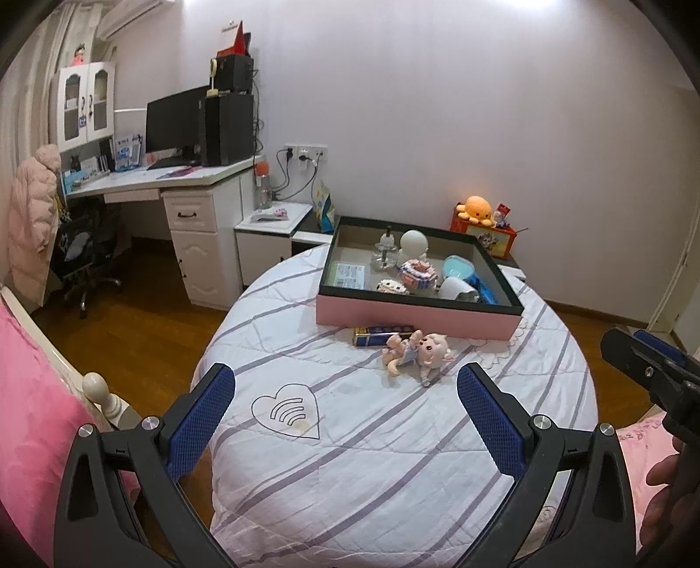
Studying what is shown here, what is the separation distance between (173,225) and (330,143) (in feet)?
2.956

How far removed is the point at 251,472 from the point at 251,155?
146.2cm

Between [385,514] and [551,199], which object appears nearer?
[385,514]

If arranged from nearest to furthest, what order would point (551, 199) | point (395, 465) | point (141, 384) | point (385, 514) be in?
1. point (385, 514)
2. point (395, 465)
3. point (141, 384)
4. point (551, 199)

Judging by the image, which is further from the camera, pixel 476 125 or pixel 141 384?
pixel 476 125

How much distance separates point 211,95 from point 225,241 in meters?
0.722

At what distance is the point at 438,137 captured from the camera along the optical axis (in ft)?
3.872

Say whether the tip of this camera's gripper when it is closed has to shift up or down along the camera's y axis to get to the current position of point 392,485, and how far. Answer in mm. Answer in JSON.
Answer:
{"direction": "down", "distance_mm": 133}

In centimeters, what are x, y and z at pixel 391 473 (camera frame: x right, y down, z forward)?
(4.2, 16.1, 19.0)

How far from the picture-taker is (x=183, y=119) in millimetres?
1109

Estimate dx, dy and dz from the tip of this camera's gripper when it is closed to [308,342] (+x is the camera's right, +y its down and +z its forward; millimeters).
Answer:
(-41, 30, 182)

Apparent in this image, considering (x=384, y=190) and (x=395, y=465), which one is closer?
(x=395, y=465)

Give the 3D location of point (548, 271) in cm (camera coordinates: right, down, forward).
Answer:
(140.2, -11.2, 145.2)

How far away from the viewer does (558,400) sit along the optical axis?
242 millimetres

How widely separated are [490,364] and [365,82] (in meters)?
1.376

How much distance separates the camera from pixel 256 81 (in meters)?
1.103

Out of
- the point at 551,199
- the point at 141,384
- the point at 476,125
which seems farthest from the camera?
the point at 551,199

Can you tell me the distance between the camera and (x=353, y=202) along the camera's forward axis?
145.3 cm

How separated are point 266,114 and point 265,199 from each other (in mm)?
495

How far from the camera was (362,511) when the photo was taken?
0.525 ft

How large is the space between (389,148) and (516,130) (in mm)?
736

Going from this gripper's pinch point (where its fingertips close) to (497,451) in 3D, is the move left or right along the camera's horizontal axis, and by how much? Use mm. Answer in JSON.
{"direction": "right", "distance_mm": 52}

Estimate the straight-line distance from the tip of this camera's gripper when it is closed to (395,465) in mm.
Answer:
146

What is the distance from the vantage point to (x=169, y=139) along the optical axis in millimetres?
1178

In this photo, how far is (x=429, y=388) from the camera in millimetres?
270

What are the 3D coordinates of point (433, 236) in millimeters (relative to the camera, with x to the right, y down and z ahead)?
(176, -101, 500)

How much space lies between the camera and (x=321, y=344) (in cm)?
31.3
